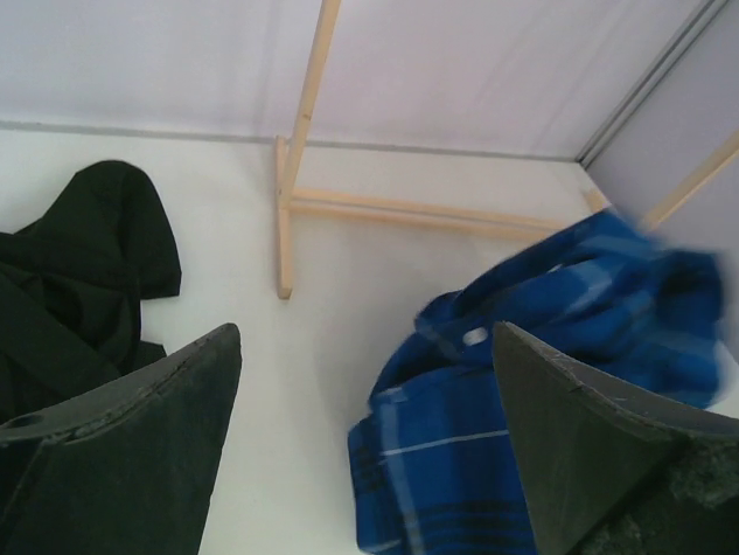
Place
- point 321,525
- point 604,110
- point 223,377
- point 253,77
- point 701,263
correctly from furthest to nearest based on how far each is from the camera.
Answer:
1. point 604,110
2. point 253,77
3. point 321,525
4. point 701,263
5. point 223,377

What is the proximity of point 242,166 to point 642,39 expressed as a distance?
716 millimetres

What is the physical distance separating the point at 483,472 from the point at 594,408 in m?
0.26

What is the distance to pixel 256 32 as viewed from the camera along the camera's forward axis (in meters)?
0.58

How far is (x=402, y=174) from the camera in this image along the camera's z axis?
738mm

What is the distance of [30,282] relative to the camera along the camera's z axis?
0.33 meters

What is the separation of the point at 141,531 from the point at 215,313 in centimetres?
41.6

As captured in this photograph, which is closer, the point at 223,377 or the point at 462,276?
the point at 223,377

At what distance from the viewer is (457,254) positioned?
660 millimetres

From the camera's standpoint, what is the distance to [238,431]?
0.42m

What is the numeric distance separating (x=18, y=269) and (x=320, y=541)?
0.33 metres

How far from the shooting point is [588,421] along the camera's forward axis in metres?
0.08

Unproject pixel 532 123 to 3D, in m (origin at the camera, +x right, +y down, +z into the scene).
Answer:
(0.313, -0.295, 0.864)

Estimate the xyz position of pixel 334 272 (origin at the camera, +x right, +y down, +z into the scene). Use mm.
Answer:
(-44, -6, 568)

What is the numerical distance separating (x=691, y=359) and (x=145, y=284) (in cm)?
46.7

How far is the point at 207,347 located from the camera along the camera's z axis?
0.12 meters

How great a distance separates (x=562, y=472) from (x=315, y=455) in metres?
0.36

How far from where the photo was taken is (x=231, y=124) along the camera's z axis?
67.2 cm

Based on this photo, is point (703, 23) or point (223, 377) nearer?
point (223, 377)

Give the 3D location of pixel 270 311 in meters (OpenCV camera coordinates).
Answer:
(-0.110, 0.038, 0.506)

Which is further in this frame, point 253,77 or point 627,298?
point 253,77

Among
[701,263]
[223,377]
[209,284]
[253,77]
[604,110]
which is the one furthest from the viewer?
[604,110]

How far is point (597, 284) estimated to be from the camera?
29.5 centimetres
